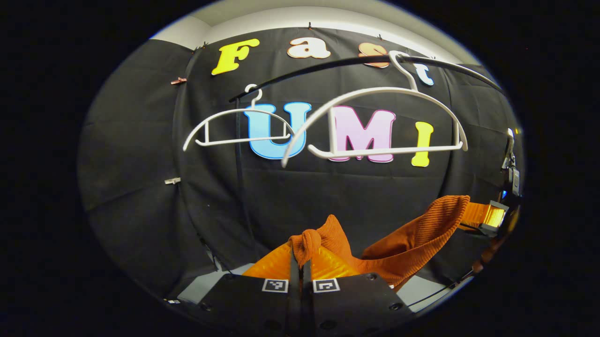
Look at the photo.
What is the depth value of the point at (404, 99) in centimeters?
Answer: 58.2 centimetres
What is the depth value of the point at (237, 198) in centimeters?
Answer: 80.9 centimetres
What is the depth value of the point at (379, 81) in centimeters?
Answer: 59.7 centimetres
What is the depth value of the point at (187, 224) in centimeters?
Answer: 74.9 centimetres
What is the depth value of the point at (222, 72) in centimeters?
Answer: 58.7 centimetres
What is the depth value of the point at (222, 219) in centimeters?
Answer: 84.7 centimetres
